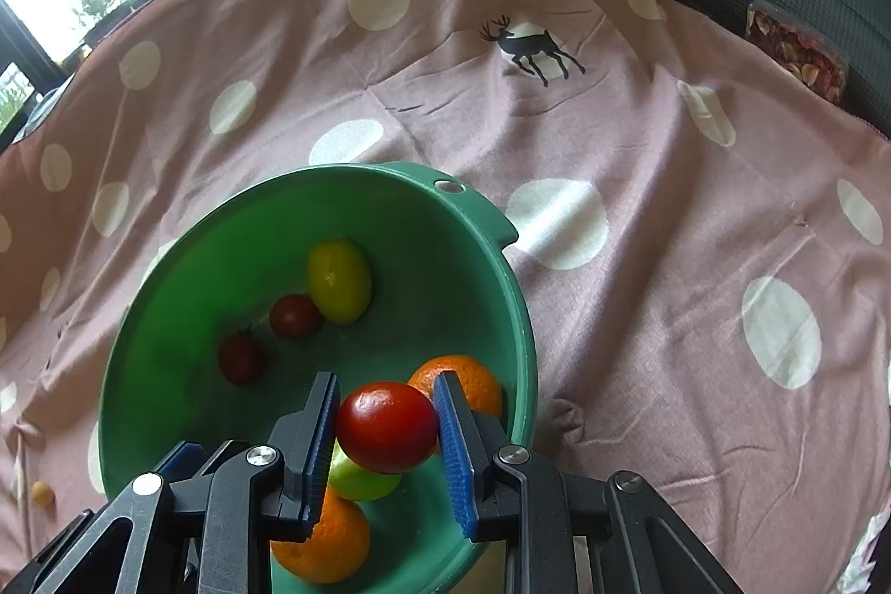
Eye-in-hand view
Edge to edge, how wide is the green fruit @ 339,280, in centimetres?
3.5 cm

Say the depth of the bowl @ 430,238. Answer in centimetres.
16.9 cm

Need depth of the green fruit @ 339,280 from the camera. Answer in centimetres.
20.2 cm

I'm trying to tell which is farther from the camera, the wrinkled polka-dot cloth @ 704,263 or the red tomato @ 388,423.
The wrinkled polka-dot cloth

